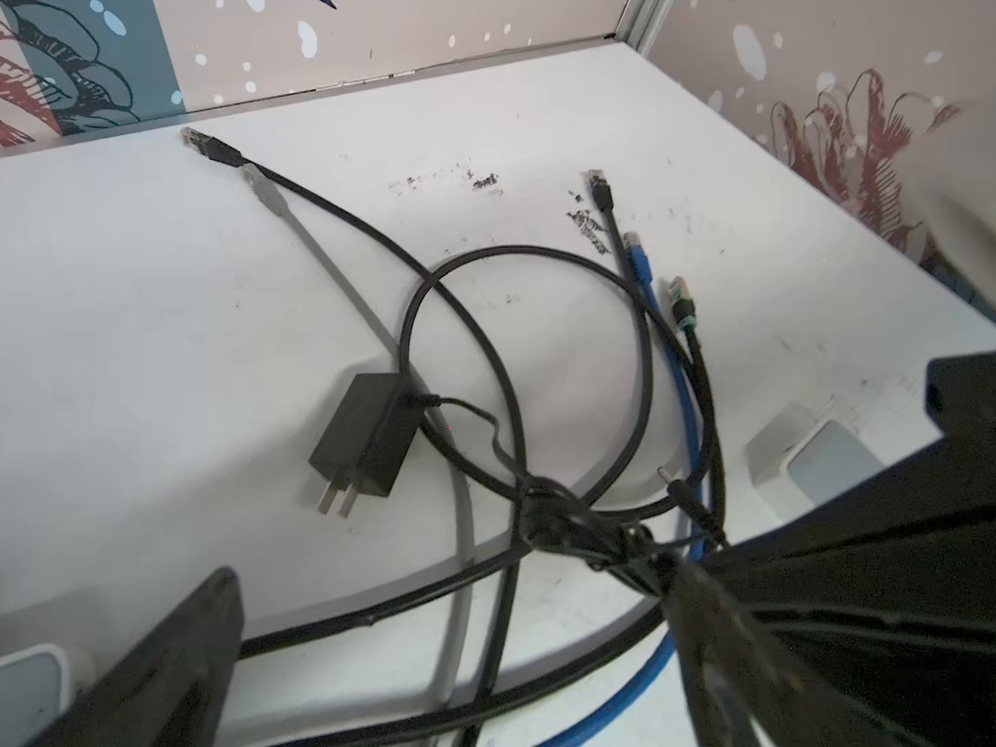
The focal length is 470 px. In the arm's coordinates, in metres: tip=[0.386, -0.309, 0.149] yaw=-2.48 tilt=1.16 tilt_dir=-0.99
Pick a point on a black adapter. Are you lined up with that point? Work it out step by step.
Black adapter: at (359, 453)
Where the gripper would land if lowered vertically: (387, 663)
Error right in the image ~ -0.022 m
Error up in the image ~ 0.070 m
Image right, in the arm's axes = (cos(yaw), sin(yaw)) = (cos(-2.48), sin(-2.48)) = (-0.789, -0.614)
Image up, in the arm's axes = (-sin(yaw), cos(yaw)) = (0.614, -0.789)
Move = error right * image right + error up * image up = -0.022 * (-0.789, -0.614) + 0.070 * (0.614, -0.789) = (0.060, -0.042) m
New position = tip + move = (0.386, -0.309) + (0.060, -0.042) = (0.446, -0.351) m
Length of the move = sqrt(0.060**2 + (-0.042)**2) = 0.073 m
Lined up (within 0.02 m)? 0.073 >= 0.02, so no
